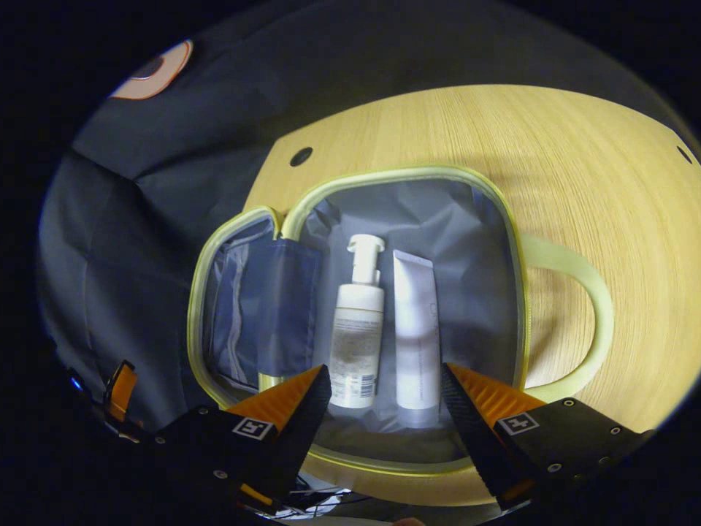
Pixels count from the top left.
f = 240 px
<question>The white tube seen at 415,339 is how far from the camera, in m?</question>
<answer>0.181 m.</answer>
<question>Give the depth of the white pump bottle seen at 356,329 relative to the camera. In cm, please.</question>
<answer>19.6 cm.</answer>
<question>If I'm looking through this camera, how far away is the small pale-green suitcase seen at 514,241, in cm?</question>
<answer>12.9 cm.</answer>
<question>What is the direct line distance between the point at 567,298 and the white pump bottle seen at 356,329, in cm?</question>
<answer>20.5 cm.</answer>
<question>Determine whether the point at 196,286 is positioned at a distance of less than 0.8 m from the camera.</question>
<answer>Yes.</answer>
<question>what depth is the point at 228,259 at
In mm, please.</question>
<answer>352 mm.</answer>
